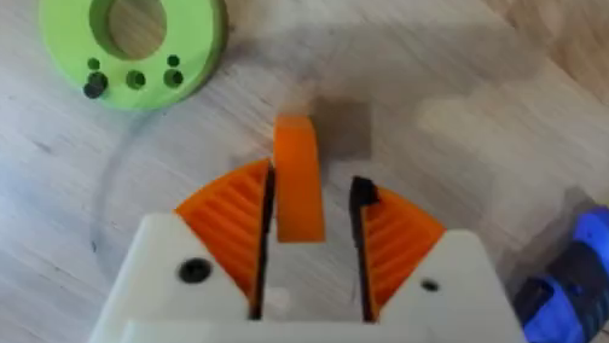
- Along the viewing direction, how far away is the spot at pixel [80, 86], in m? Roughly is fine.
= 0.23
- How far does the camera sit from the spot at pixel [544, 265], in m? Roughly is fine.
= 0.28
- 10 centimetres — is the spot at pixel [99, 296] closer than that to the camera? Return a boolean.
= false
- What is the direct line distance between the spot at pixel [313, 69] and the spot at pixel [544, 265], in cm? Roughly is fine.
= 19
